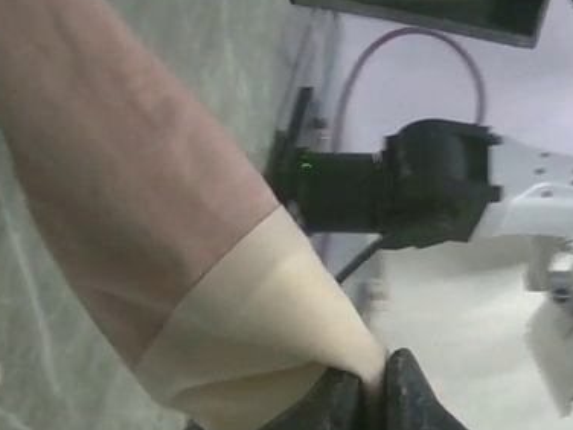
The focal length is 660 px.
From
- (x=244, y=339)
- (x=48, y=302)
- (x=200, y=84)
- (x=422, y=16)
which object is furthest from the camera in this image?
(x=200, y=84)

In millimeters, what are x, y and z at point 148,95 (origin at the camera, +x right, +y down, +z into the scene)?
(-28, -25, 150)

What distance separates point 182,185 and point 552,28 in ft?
2.098

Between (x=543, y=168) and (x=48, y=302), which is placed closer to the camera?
(x=48, y=302)

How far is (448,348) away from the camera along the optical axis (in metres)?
1.220

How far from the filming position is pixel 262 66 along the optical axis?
46.8 centimetres

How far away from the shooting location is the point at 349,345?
0.426 feet

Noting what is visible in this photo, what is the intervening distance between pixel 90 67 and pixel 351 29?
631 mm

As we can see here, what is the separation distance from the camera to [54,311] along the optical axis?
23.1 cm

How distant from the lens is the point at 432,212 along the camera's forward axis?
1.510 feet

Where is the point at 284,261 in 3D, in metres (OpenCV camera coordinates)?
(0.000, 0.010, 0.136)

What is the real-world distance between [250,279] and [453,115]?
2.262 feet

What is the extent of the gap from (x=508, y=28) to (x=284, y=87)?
1.072 feet

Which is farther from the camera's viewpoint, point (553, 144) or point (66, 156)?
point (553, 144)

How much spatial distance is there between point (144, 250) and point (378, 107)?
27.01 inches

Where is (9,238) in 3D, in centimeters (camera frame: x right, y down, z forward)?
(-8.0, 0.8, 21.0)

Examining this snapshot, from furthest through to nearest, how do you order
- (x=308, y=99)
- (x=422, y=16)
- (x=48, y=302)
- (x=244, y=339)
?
(x=308, y=99) > (x=48, y=302) > (x=422, y=16) > (x=244, y=339)

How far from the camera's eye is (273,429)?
9.3cm

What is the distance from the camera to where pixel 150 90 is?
0.493 feet

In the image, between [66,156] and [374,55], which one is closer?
[66,156]

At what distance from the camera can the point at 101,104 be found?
14.8 centimetres

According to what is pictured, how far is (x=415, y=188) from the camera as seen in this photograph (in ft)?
1.503

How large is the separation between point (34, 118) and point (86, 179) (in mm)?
17
